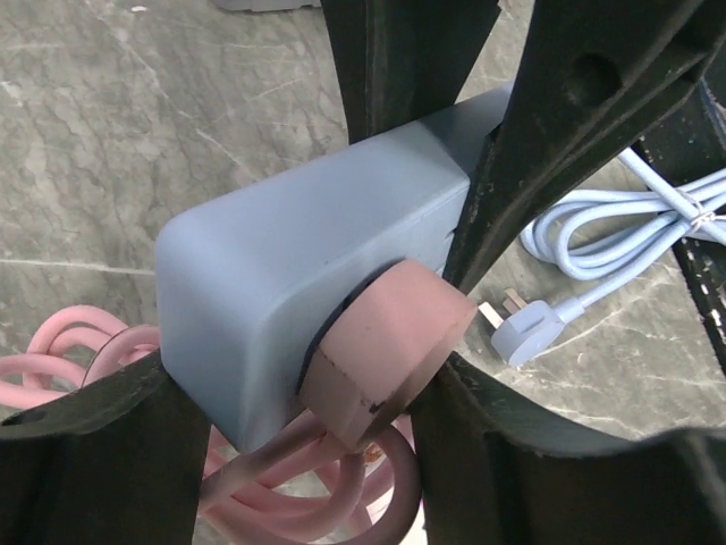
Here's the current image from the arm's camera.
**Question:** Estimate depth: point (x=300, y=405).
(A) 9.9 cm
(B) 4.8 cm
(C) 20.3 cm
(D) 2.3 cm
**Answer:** A

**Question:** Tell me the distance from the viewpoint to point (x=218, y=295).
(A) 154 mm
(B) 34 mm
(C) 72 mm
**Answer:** C

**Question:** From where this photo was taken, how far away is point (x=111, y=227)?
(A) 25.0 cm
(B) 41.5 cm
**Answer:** A

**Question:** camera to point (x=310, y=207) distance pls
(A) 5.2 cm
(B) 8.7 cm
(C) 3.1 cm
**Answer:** B

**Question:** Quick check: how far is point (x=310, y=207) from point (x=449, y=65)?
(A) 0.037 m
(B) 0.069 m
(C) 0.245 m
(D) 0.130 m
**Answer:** B

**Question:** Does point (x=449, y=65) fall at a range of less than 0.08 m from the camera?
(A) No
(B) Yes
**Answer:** A

